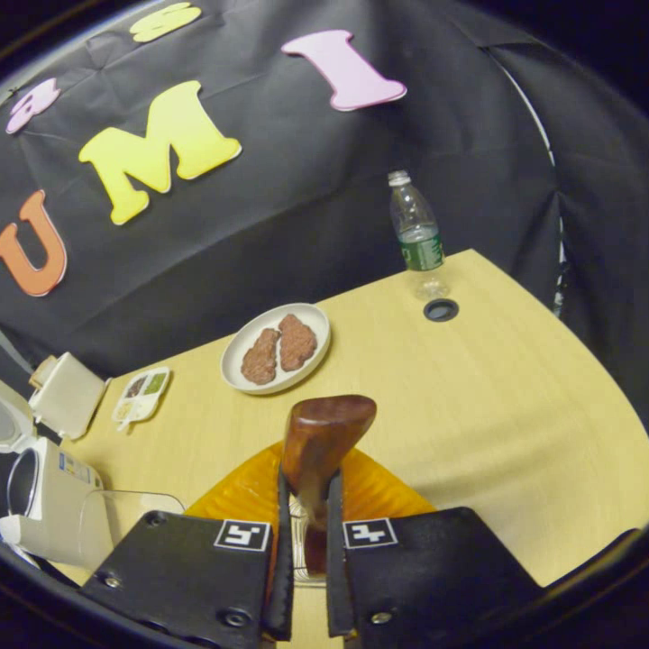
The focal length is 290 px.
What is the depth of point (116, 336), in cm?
69.0
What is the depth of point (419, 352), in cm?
34.3
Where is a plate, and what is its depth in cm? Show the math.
Location: (312, 316)
Edge pixels: (222, 377), (328, 324)
Apparent span = sqrt((328 - 222)**2 + (377 - 324)**2) = 119 px
True span ~ 19.8 cm
Depth = focal length * true span / apparent span = 290 * 19.8 / 119 = 48.3 cm
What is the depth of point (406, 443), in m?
0.257
